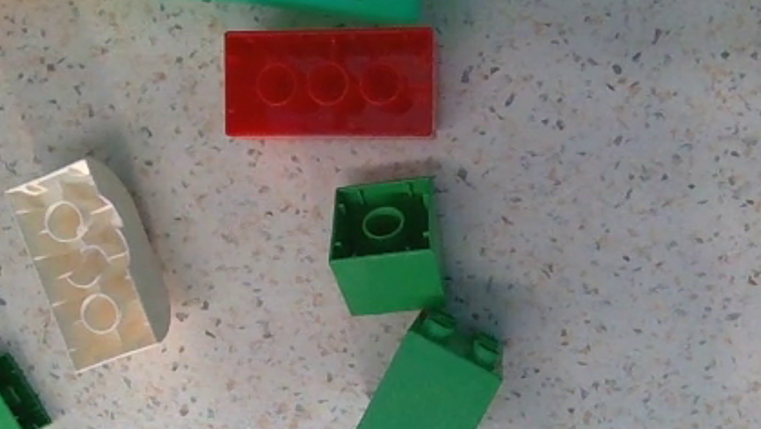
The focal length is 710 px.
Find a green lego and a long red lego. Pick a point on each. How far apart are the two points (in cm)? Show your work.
Green lego: pixel (442, 382), depth ≈ 21.0 cm
Long red lego: pixel (309, 82), depth ≈ 21.5 cm
Difference across the image ≈ 9.8 cm
Depth difference = 21.5 - 21.0 = 0.5 cm
Distance = √(difference across the image² + depth difference²) = √(9.8² + 0.5²) = 9.8 cm
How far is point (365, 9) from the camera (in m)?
0.202
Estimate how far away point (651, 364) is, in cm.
23.4
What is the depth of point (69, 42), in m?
0.246
